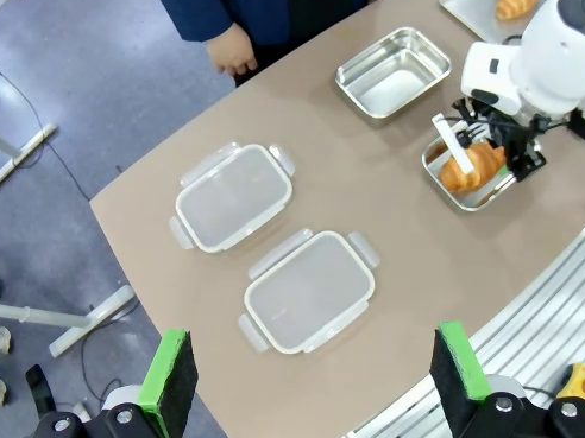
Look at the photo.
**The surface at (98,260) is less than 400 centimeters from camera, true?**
yes

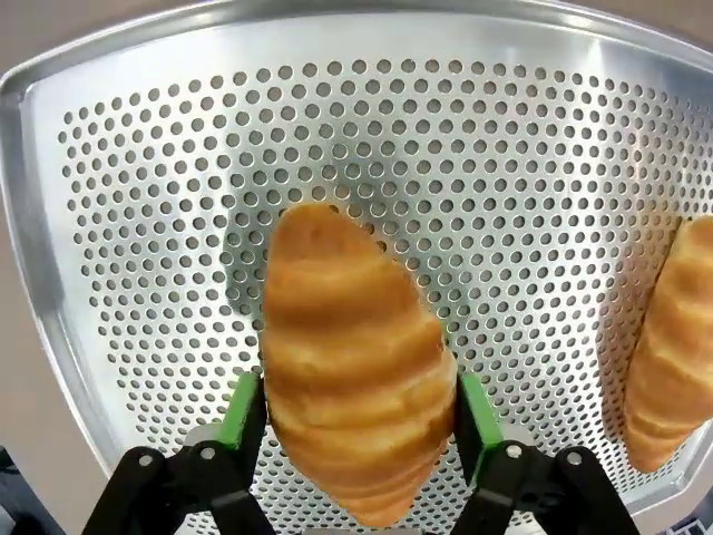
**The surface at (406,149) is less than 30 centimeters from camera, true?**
yes

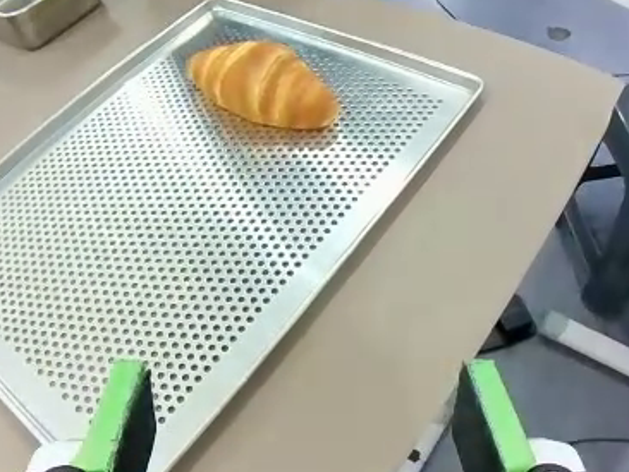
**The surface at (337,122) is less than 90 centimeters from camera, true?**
yes

